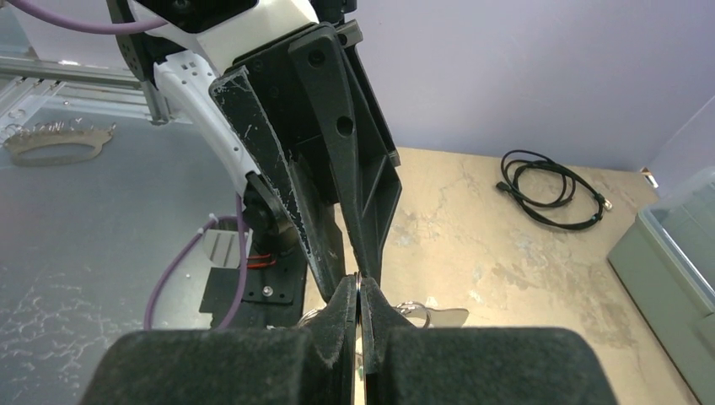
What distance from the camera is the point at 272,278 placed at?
502 millimetres

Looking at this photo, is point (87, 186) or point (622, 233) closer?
point (87, 186)

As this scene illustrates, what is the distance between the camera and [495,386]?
0.123 ft

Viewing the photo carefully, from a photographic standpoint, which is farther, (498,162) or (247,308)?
(498,162)

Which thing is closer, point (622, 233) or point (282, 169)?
point (282, 169)

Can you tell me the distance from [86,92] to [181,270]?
1.568 feet

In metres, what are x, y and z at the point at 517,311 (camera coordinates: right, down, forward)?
(0.223, 0.152, 0.531)

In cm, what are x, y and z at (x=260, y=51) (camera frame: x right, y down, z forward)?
(-5.1, -7.6, 17.7)

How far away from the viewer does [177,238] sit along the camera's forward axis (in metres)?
0.524

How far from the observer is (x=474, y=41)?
0.610m

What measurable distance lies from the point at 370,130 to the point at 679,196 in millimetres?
548

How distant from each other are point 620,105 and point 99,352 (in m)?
0.932

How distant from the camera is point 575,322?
53.3cm

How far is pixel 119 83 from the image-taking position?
72.6cm

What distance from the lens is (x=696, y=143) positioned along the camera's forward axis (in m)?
0.725

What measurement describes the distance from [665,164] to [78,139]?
115.5 cm

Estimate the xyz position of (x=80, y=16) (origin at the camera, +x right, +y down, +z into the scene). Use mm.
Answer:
(-506, -340, 645)

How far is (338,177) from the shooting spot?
0.571 feet

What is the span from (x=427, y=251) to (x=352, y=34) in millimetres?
443

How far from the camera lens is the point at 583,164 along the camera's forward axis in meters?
0.814

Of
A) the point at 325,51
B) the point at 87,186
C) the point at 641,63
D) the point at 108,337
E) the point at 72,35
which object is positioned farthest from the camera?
the point at 72,35

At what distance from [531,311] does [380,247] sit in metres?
0.433

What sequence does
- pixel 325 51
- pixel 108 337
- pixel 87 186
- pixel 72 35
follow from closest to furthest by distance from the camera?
pixel 325 51, pixel 108 337, pixel 87 186, pixel 72 35
